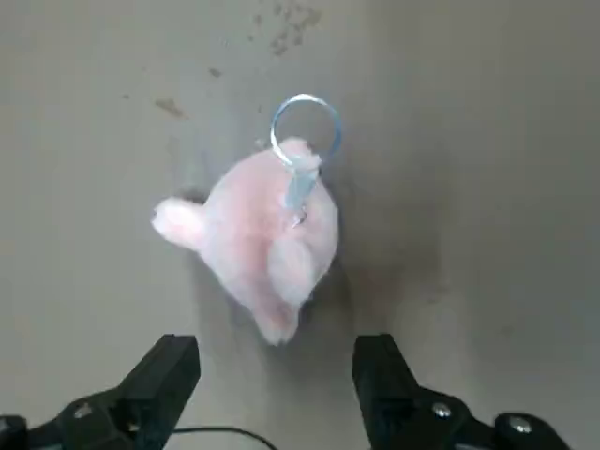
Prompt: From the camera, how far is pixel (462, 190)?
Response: 231 mm

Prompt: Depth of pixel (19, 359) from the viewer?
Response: 244 mm

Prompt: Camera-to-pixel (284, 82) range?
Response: 228 mm

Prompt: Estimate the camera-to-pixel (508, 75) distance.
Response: 225 mm

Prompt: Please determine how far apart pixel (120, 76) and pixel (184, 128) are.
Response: 53 mm

